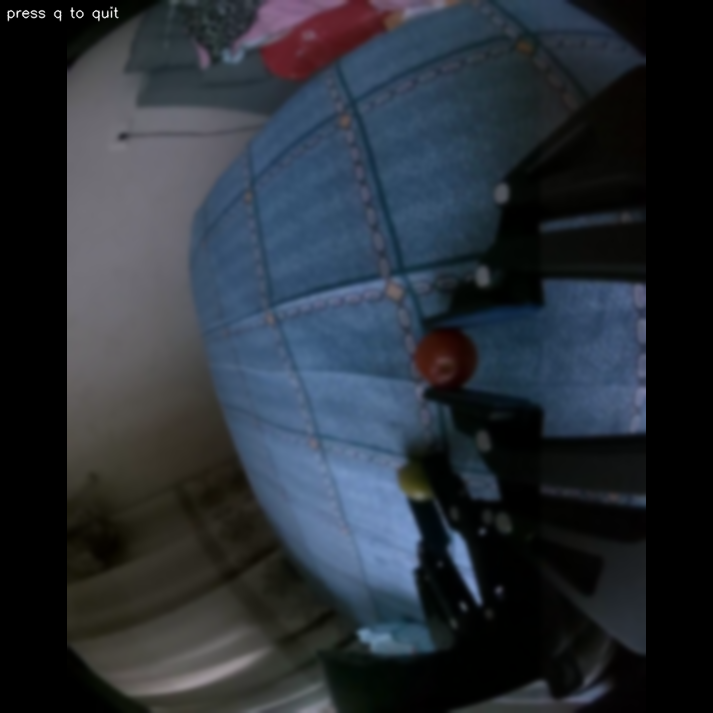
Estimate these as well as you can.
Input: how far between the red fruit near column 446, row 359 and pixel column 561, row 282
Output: roughly 6.6cm
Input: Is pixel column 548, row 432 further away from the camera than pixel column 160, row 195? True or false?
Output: false
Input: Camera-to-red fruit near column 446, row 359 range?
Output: roughly 10.7cm
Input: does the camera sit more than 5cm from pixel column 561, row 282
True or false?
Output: true
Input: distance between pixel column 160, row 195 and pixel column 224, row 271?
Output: roughly 99.7cm
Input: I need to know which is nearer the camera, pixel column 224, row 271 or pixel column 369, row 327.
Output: pixel column 369, row 327
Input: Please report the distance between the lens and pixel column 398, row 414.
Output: roughly 18.2cm
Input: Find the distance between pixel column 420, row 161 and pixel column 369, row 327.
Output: roughly 10.7cm
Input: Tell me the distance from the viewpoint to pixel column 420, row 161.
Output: roughly 11.3cm
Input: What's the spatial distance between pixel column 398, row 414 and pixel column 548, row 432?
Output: roughly 9.9cm
